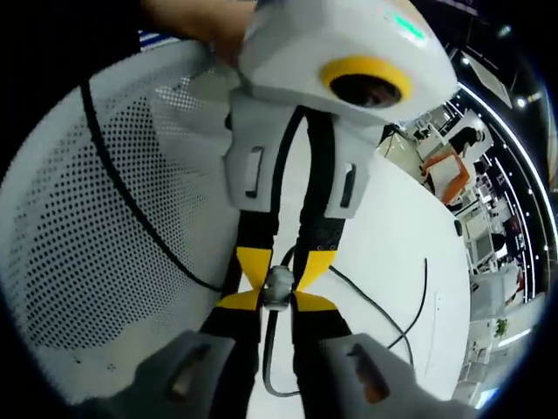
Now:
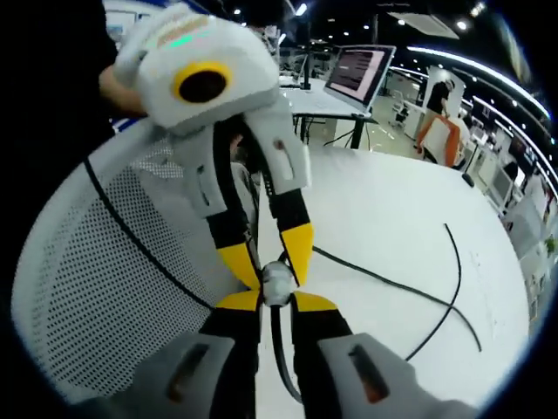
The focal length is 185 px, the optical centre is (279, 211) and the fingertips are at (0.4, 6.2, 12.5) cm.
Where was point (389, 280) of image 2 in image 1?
[360, 290]
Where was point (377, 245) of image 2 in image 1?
[361, 255]
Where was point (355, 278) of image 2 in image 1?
[330, 279]
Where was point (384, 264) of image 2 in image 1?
[361, 277]
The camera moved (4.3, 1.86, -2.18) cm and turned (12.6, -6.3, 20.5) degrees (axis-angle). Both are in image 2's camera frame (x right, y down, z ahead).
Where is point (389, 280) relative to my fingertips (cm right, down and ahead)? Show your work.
Same point in image 1: (360, 290)
Lens distortion: noticeable, but triangulation still works here
With the camera's turn undone = (360, 290) rotated by (-12.6, 6.3, -20.5) degrees = (432, 305)
Parallax in x = 432 - 389 = 43 px
Pixels from centre = 432 - 279 = 153 px
Depth = (focal length × move right - pixels from centre × move ahead) / parallax = (185 × 4.3 - 153 × (-2.18)) / 43 = (795.5 - (-333.54)) / 43 = 1129.04 / 43 = 26.3 cm
Right of the camera ≈ 19.0 cm
Down from the camera ≈ 11.9 cm
From the fingertips = (right, down, depth) - fingertips = (19.0, 11.9, 26.3) - (0.4, 6.2, 12.5) = (18.6, 5.7, 13.8) cm
Between the fingers? no
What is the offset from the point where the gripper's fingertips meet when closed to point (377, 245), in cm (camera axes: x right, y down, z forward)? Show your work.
Same point in image 1: (361, 255)
Lens distortion: noticeable, but triangulation still works here
With the camera's turn undone = (361, 255) rotated by (-12.6, 6.3, -20.5) degrees = (412, 264)
Parallax in x = 412 - 377 = 35 px
Pixels from centre = 412 - 279 = 133 px
Depth = (focal length × move right - pixels from centre × move ahead) / parallax = (185 × 4.3 - 133 × (-2.18)) / 35 = (795.5 - (-289.94)) / 35 = 1085.44 / 35 = 31.0 cm
Right of the camera ≈ 18.3 cm
Down from the camera ≈ 6.4 cm
From the fingertips = (right, down, depth) - fingertips = (18.3, 6.4, 31.0) - (0.4, 6.2, 12.5) = (17.9, 0.2, 18.5) cm
Between the fingers? no
